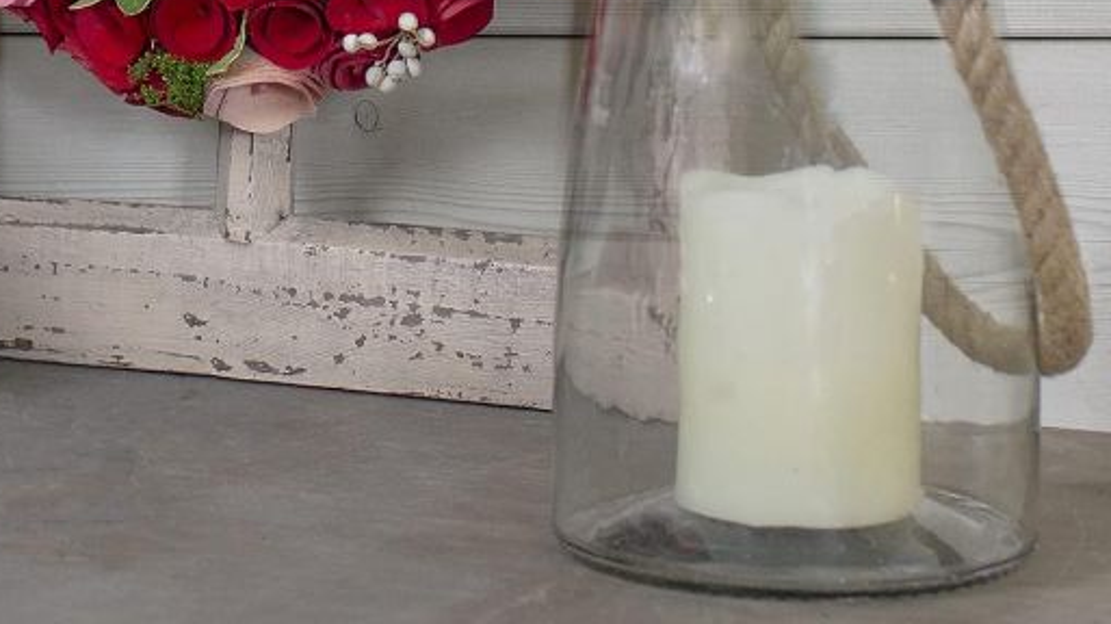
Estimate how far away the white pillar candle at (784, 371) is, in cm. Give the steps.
Edges: (798, 168), (798, 530)
True span ~ 13.5 cm
Apparent span = 530 - 168 = 362 px
Focal length ~ 5860 px
Depth = focal length * true span / apparent span = 5860 * 13.5 / 362 = 218.5 cm
